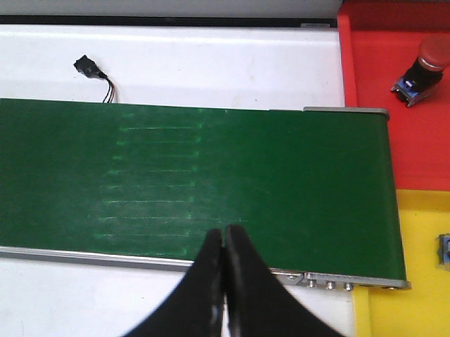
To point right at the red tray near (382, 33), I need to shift 20.2 cm to the right and 6.8 cm up.
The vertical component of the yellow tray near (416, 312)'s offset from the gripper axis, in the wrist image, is 16.2 cm down.
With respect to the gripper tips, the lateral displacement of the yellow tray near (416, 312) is 16.9 cm to the right.
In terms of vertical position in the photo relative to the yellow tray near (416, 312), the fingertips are further up.
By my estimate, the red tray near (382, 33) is 44.2 cm from the camera.
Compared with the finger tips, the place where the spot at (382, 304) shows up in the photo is lower.
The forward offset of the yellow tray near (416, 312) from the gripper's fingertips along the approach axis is 14.0 cm.
